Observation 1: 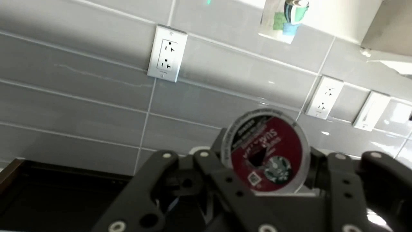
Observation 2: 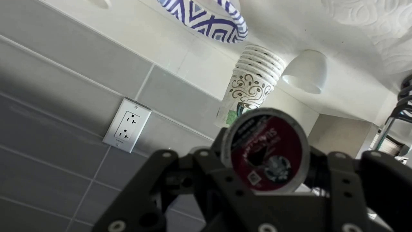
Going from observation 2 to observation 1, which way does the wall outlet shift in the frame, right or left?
right
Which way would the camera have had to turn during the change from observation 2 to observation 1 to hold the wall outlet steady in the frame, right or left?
right
